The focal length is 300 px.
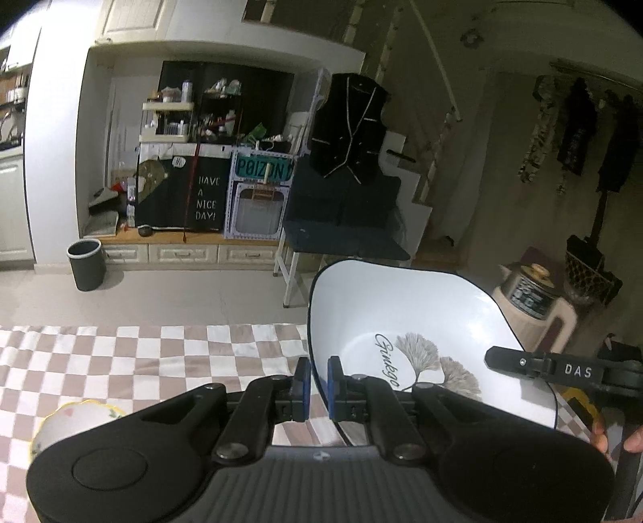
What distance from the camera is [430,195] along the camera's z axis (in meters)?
2.41

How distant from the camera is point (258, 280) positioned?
81.42 inches

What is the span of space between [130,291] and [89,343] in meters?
1.51

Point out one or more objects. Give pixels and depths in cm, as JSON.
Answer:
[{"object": "white bowl", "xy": [425, 331], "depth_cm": 21.0}, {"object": "wall alcove", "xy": [193, 161], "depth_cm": 163.4}, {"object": "checkered tablecloth", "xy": [141, 354], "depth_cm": 39.4}, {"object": "black vest", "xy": [348, 124], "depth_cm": 169.6}, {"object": "dark chair", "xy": [346, 237], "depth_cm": 196.8}]

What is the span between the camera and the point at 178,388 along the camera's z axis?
0.37 metres

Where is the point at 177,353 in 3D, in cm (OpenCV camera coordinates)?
(-22.1, 9.1, 42.0)

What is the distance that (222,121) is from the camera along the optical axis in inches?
64.77

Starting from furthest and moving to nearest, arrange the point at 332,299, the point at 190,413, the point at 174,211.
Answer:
1. the point at 174,211
2. the point at 332,299
3. the point at 190,413

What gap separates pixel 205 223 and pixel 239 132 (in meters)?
0.69

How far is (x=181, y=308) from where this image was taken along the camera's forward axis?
1.64 meters

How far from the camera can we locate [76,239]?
1511 millimetres

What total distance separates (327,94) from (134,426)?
197.1cm

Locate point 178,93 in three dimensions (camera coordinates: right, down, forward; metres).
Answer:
(-0.879, -1.244, 1.404)

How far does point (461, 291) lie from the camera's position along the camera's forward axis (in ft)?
0.73

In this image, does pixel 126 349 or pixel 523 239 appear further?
pixel 523 239

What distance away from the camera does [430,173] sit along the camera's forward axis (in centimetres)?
217.7

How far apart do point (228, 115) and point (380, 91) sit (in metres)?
1.00

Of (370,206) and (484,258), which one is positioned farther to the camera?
(484,258)
